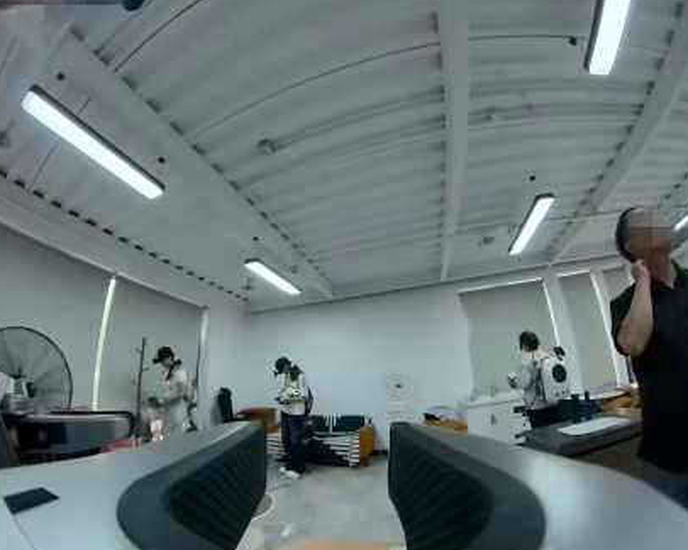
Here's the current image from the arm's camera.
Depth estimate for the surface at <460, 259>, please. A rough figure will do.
Around 12 feet.
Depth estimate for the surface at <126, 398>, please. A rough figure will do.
Around 8 feet.
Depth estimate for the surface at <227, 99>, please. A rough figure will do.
Around 5 feet.
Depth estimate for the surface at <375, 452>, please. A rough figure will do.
Around 11 feet.
